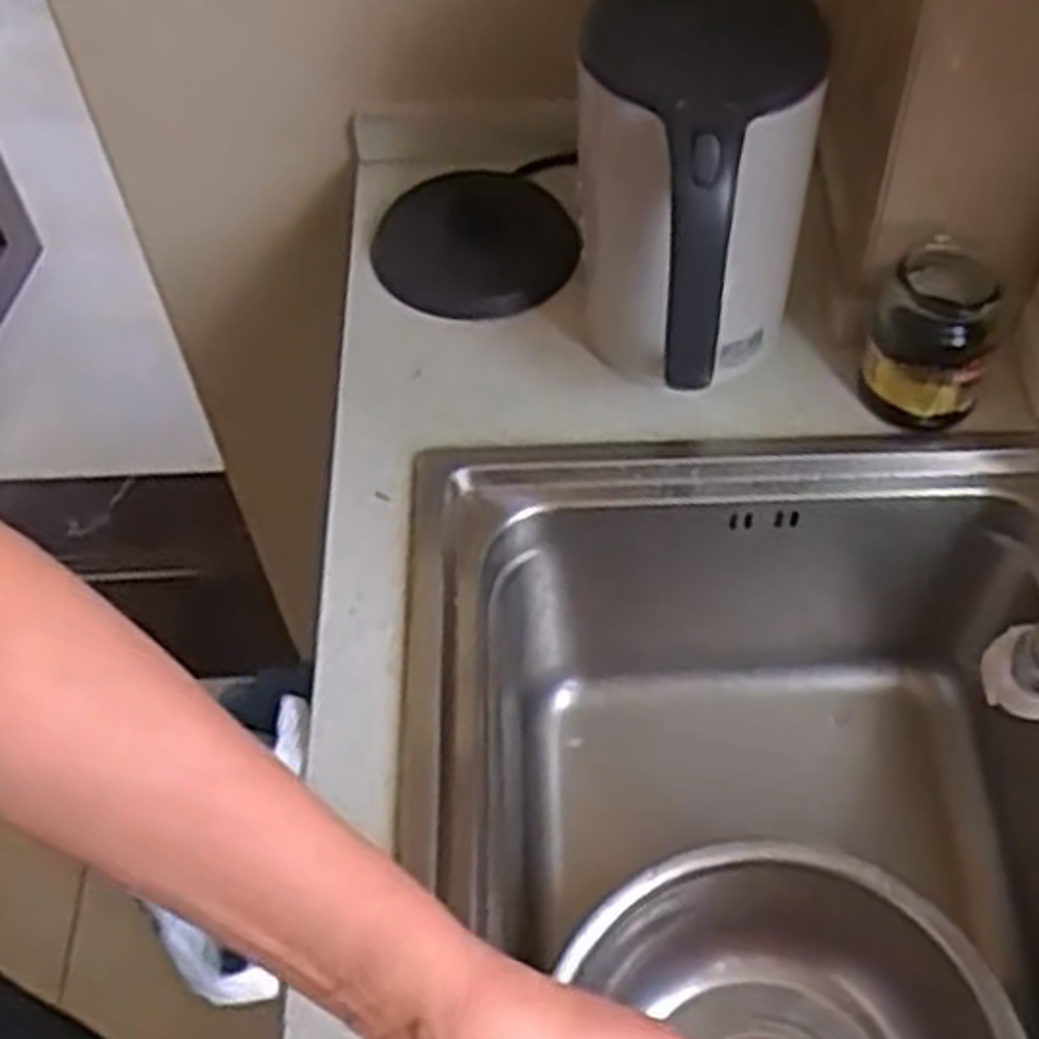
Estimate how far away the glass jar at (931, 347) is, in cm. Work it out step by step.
Edge pixels: (960, 245), (899, 426)
Physical size ≈ 11.5 cm
Size in the image = sqrt((960 - 899)^2 + (426 - 245)^2) = 191 px
Focal length ≈ 1300 px
Depth = focal length * physical size / size in the image = 1300 * 11.5 / 191 = 78.3 cm
